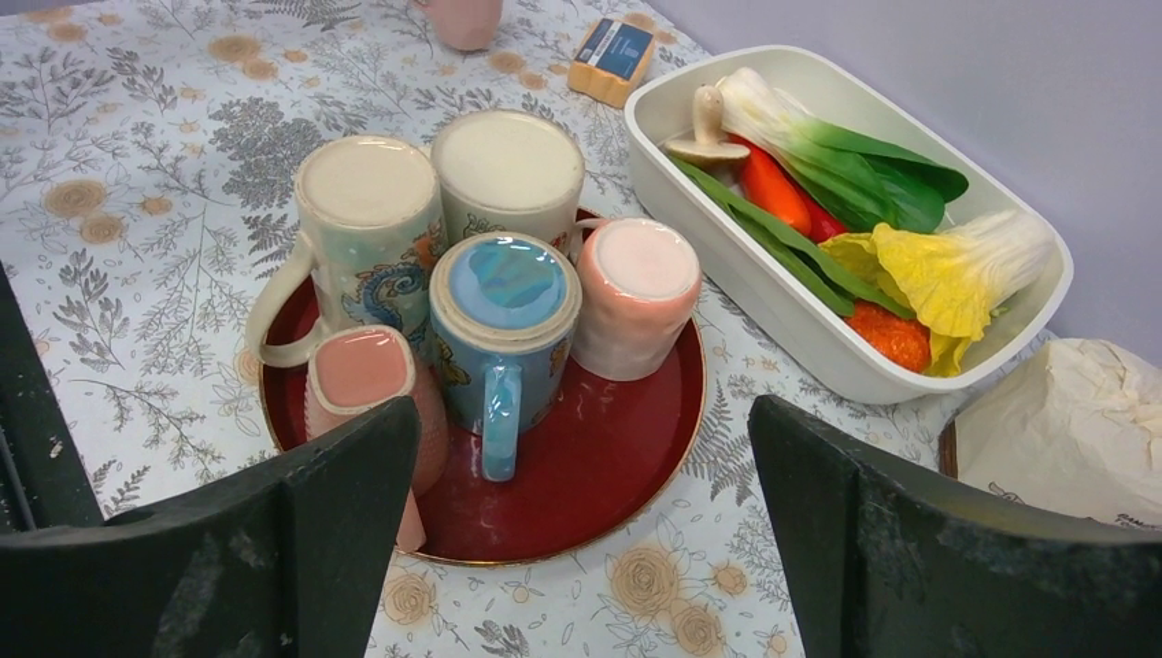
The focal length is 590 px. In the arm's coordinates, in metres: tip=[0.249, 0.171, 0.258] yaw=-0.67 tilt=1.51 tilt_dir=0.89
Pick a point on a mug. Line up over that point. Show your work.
Mug: pixel (506, 287)
Going straight down, the gripper lands at: (512, 611)
Offset right in the image ≈ -0.023 m
Offset up in the image ≈ 0.143 m
Image right, in the arm's axes = (cos(yaw), sin(yaw)) = (cos(-0.67), sin(-0.67)) = (0.784, -0.621)
Image up, in the arm's axes = (-sin(yaw), cos(yaw)) = (0.621, 0.784)
Move = offset right * image right + offset up * image up = -0.023 * (0.784, -0.621) + 0.143 * (0.621, 0.784) = (0.071, 0.126) m
Goal = tip + move = (0.249, 0.171) + (0.071, 0.126) = (0.320, 0.297) m
Distance to move = sqrt(0.071^2 + 0.126^2) = 0.145 m
Lined up before moving (within 0.02 m)? 0.145 >= 0.02, so no
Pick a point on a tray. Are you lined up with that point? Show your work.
Tray: pixel (603, 451)
Going straight down, the gripper lands at: (512, 611)
Offset right in the image ≈ 0.054 m
Offset up in the image ≈ 0.103 m
Image right, in the arm's axes = (cos(yaw), sin(yaw)) = (cos(-0.67), sin(-0.67)) = (0.784, -0.621)
Image up, in the arm's axes = (-sin(yaw), cos(yaw)) = (0.621, 0.784)
Move = offset right * image right + offset up * image up = 0.054 * (0.784, -0.621) + 0.103 * (0.621, 0.784) = (0.106, 0.047) m
Goal = tip + move = (0.249, 0.171) + (0.106, 0.047) = (0.355, 0.218) m
Distance to move = sqrt(0.106^2 + 0.047^2) = 0.116 m
Lined up (within 0.02 m)? 0.116 >= 0.02, so no
